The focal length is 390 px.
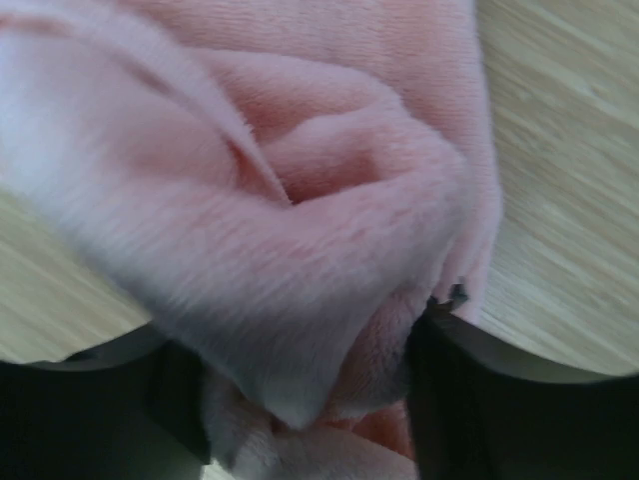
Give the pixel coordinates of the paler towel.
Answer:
(300, 201)

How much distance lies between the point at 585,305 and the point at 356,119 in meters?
0.111

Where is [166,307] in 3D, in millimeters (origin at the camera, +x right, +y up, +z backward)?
(-33, -14, -82)

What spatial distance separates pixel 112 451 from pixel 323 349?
0.150 ft

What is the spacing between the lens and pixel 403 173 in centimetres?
10.7

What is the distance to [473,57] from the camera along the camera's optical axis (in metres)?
0.130

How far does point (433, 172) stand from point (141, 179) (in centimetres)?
7.2

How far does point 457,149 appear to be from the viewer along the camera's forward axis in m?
0.136

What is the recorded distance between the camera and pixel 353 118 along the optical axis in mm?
121

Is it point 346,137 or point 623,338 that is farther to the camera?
point 623,338

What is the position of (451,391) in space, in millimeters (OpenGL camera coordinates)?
(28, -33, -84)

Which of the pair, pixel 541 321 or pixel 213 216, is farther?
pixel 541 321

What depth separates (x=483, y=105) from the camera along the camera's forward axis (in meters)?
0.133

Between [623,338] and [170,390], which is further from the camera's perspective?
[623,338]

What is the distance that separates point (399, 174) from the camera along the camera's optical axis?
107mm

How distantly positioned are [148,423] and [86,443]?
0.015 metres

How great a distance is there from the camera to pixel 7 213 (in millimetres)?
183

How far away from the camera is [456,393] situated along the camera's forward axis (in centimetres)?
8.0
